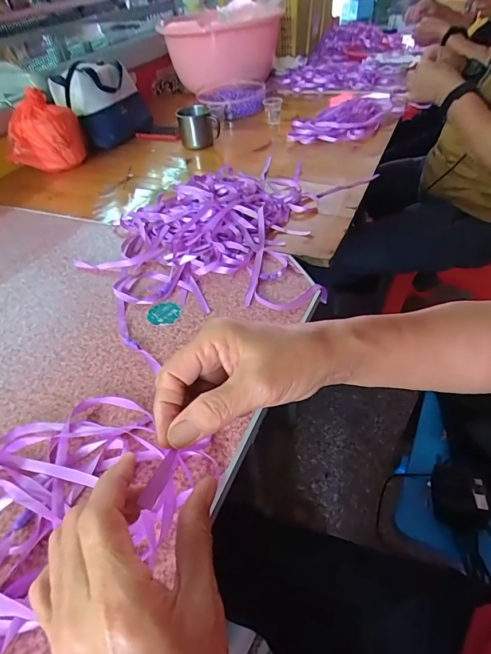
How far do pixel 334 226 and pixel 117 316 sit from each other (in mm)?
366

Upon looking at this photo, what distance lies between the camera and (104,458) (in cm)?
36.0

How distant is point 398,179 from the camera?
1151 mm

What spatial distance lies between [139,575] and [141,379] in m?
0.28

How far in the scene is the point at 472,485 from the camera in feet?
1.98

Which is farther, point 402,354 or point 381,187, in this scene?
point 381,187

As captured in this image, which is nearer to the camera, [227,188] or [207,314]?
[207,314]

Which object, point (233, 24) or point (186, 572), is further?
point (233, 24)

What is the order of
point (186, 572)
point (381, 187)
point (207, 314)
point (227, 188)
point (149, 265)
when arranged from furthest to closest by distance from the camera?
point (381, 187) > point (227, 188) > point (149, 265) > point (207, 314) > point (186, 572)

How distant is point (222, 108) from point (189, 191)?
48.2 centimetres

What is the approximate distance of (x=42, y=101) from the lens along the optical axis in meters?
0.82

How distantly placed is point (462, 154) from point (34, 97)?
0.93 metres

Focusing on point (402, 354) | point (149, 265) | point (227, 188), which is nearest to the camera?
point (402, 354)

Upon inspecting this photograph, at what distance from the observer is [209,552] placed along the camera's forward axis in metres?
0.20

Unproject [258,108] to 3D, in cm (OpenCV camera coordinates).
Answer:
(3.4, -59.8, 104.6)

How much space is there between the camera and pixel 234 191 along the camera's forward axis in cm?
68.1

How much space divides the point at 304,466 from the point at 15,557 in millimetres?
873

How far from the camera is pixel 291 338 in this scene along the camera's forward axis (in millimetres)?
247

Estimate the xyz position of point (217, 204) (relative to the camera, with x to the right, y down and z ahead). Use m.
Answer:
(-0.047, -0.205, 0.638)

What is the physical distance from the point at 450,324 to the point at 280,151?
75.6 centimetres

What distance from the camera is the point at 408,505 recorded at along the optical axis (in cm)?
63.1

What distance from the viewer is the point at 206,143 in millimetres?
926

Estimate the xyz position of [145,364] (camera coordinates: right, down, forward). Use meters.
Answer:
(-0.119, 0.044, 0.446)
